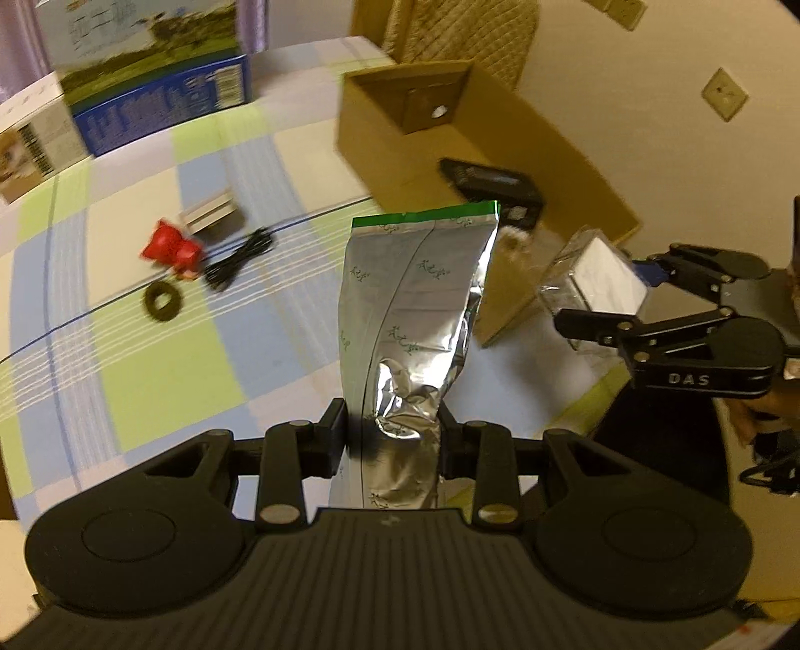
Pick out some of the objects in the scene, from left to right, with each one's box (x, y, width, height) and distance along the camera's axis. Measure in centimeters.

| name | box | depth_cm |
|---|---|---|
| red figurine | [141, 220, 62, 59] | 33.3 |
| black coiled cable | [204, 228, 70, 64] | 35.9 |
| open cardboard box | [338, 62, 300, 282] | 47.5 |
| beige quilted chair | [351, 0, 188, 88] | 69.0 |
| black plastic device | [440, 158, 104, 73] | 41.3 |

